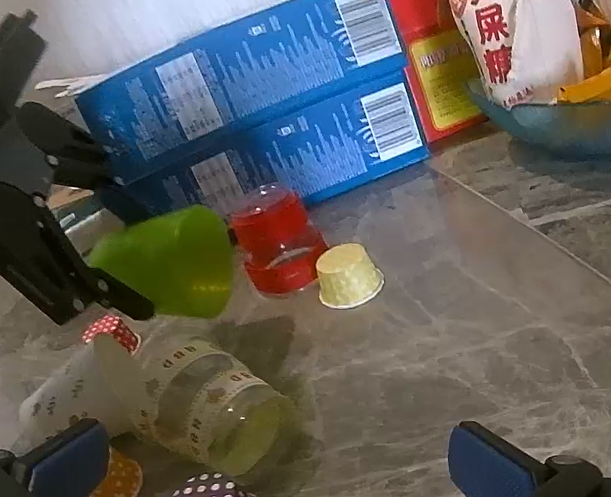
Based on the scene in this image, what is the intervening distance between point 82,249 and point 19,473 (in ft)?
1.907

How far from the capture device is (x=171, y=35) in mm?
690

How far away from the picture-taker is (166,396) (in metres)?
0.262

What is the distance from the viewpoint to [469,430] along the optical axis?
4.62 inches

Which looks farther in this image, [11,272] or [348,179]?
[348,179]

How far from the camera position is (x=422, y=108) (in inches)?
21.89

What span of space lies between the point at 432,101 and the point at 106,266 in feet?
1.275

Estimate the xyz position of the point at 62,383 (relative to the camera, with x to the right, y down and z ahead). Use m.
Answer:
(-0.155, 0.084, 0.311)

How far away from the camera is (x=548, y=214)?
1.253 ft

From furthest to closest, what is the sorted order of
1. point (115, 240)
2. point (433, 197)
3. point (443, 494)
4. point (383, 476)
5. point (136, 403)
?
1. point (433, 197)
2. point (115, 240)
3. point (136, 403)
4. point (383, 476)
5. point (443, 494)

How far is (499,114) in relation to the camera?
0.431m

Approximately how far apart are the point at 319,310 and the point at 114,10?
0.534m

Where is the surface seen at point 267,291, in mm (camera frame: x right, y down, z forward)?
(-30, 34, 425)

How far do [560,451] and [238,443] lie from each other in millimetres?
158

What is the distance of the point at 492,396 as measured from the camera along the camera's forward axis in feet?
0.853

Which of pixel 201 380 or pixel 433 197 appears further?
pixel 433 197

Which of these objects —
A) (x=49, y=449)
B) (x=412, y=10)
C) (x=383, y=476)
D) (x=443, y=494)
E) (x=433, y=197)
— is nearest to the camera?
(x=49, y=449)

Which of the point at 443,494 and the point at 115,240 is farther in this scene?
the point at 115,240

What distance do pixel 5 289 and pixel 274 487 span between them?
0.676 m

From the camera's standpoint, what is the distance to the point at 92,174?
34.7cm

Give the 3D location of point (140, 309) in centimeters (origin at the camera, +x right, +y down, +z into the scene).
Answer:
(-10.1, 3.7, 31.7)

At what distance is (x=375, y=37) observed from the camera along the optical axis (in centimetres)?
49.2

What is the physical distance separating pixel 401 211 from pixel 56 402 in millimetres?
323
